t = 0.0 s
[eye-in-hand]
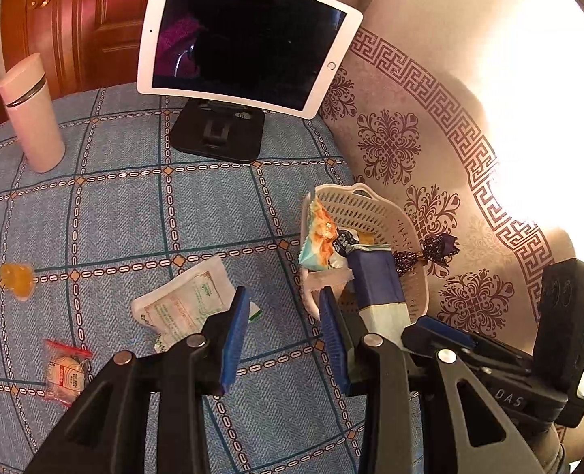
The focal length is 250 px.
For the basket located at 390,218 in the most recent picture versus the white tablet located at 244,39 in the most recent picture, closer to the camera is the white tablet.
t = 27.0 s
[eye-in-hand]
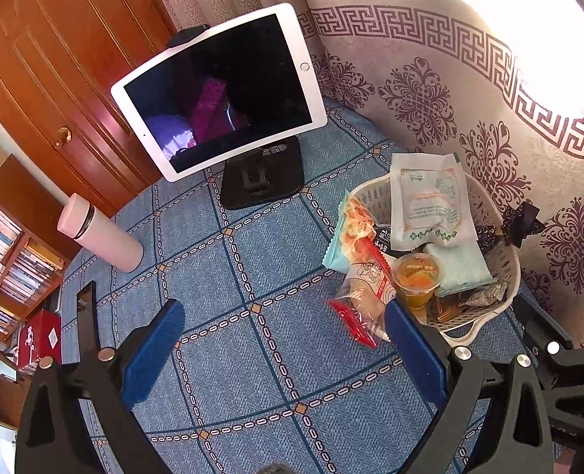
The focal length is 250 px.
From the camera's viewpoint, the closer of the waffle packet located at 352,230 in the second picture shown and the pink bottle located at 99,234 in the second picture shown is the waffle packet.
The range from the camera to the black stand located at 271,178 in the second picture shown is 37.4 cm.
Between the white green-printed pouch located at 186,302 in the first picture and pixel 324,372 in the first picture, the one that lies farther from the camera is pixel 324,372 in the first picture.
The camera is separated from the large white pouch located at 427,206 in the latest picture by 19.5 cm.
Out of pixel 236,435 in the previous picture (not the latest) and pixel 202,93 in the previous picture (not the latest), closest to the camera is pixel 236,435 in the previous picture (not the latest).
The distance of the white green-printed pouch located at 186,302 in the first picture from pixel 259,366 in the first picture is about 9.8 cm.
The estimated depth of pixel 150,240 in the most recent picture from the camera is 39.5 cm.
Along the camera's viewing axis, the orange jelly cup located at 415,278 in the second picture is 17.8 cm out.
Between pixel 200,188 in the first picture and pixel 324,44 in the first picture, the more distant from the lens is pixel 200,188 in the first picture.
